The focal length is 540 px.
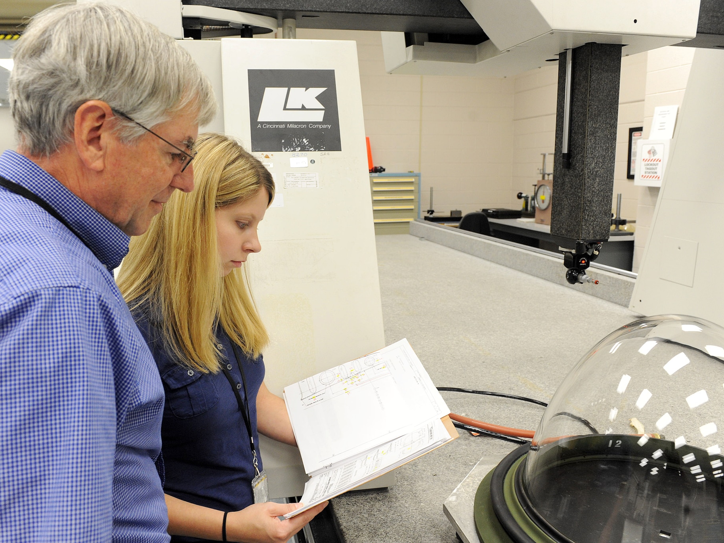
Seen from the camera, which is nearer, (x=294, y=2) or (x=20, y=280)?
(x=20, y=280)

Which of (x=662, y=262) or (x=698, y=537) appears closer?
(x=698, y=537)

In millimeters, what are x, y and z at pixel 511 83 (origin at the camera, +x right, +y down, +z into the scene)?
(1975, -2496, 7206)

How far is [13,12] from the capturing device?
2.35 m

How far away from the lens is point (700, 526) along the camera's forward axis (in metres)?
0.72

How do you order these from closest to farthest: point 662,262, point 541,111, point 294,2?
point 294,2, point 662,262, point 541,111

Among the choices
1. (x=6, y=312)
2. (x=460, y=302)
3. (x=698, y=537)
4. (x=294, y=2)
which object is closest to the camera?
(x=6, y=312)

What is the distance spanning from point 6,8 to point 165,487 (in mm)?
2379

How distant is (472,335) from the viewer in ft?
7.00

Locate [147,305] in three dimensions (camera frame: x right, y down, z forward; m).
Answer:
(-0.35, 0.06, 0.87)

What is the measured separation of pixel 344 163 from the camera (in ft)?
3.98

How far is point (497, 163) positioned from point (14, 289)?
7.40m

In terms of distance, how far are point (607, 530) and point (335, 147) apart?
0.88 m

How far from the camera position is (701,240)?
1829 millimetres

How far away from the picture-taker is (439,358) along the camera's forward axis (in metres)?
1.90

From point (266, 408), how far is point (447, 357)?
927 mm

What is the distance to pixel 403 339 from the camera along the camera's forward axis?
1.12m

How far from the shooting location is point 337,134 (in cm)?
121

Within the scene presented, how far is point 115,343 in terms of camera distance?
0.46 meters

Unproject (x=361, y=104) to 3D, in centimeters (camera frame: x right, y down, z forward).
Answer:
(0, -39, 125)

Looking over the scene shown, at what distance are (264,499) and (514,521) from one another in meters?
0.46

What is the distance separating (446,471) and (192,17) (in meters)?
1.12

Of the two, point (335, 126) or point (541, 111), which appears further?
point (541, 111)
